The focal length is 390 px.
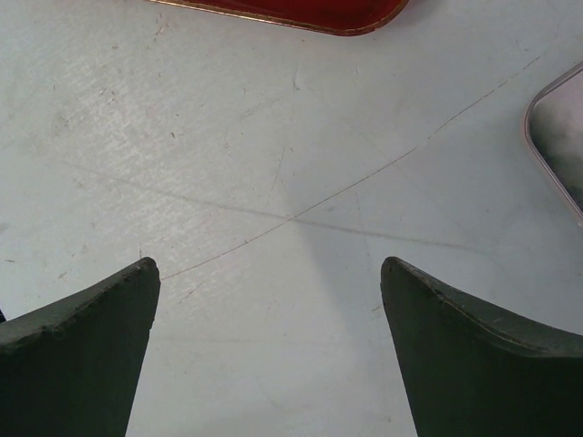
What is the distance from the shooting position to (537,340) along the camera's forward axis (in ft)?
0.242

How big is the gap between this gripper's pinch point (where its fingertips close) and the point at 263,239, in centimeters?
7.8

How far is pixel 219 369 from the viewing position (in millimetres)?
241

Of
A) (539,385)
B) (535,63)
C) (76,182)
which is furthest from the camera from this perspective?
(76,182)

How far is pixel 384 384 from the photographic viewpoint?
0.755ft

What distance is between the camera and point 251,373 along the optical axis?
23.9 cm

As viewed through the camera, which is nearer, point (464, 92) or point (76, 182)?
point (464, 92)

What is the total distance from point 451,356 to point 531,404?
0.091 ft

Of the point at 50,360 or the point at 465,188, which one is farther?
the point at 465,188

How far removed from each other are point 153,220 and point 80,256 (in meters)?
0.057

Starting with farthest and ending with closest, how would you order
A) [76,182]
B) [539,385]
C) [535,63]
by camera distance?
[76,182], [535,63], [539,385]

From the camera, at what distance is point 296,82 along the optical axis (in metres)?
0.213

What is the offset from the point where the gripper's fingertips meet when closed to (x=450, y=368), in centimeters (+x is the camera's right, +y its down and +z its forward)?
(4.7, 1.7, -5.5)

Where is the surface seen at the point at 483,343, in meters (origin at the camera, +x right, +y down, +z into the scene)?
(0.038, 0.025, 0.079)

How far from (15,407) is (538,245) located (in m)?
0.229

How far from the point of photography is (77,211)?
0.238 meters

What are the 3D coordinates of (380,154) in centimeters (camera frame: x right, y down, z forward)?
(4.7, -3.4, 21.3)

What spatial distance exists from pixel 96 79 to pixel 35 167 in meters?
0.069

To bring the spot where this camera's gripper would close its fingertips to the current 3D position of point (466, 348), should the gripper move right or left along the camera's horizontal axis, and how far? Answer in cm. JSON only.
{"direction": "right", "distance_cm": 4.7}

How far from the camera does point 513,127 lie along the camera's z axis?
0.204 m

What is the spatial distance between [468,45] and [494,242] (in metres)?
0.102

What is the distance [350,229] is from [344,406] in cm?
10.7

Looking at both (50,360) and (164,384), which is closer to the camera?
(50,360)

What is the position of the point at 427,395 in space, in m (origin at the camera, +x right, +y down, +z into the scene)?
(0.037, 0.048, 0.108)

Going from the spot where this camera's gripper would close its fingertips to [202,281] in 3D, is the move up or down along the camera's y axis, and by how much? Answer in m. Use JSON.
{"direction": "down", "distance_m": 0.020}

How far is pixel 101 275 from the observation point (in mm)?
242

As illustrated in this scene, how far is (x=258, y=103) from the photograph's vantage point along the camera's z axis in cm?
21.7
